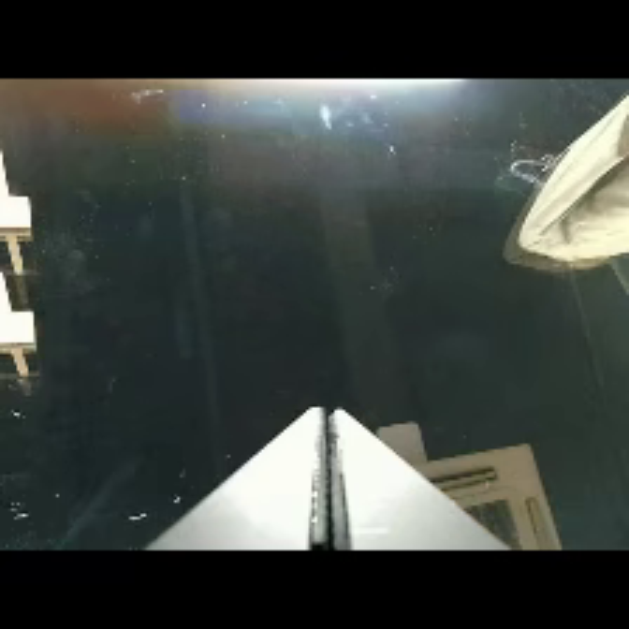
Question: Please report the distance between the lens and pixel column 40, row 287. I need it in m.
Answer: about 0.517 m

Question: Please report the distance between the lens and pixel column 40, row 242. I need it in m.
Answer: about 0.531 m

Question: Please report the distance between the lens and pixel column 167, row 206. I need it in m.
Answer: about 0.580 m

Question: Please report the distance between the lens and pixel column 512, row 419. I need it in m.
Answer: about 0.608 m

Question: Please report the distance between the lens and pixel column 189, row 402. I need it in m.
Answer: about 0.521 m

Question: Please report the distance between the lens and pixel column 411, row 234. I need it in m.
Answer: about 0.654 m

